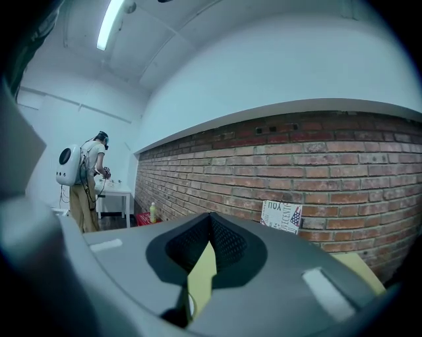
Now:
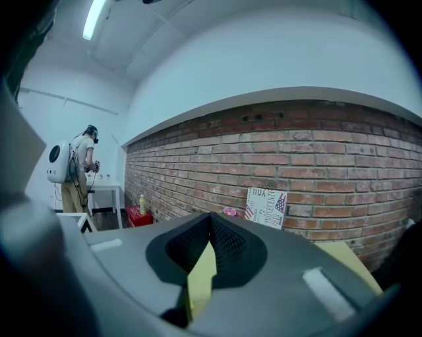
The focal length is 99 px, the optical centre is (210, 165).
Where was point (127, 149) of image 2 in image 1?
[139, 156]
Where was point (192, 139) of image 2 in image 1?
[205, 150]
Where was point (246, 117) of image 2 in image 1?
[261, 129]
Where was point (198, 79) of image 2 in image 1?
[212, 91]
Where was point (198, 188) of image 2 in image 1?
[211, 199]
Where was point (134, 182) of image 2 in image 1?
[145, 189]
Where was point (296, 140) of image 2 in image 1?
[310, 152]
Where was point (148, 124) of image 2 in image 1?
[161, 133]
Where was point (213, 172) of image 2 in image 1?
[227, 183]
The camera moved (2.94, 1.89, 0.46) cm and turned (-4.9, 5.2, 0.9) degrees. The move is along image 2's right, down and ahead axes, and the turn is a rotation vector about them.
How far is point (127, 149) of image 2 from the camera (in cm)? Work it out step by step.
In image 1: (139, 156)
Lens distortion: too large to triangulate
Depth ≈ 170.4 cm
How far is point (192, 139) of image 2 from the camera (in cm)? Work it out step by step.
In image 1: (205, 150)
Lens distortion: small
With the camera's turn undone = (205, 150) rotated by (4.9, -5.2, -0.9) degrees = (195, 141)
Shift in x = 195 − 192 = 3 px, too small to triangulate
Depth ≈ 70.1 cm
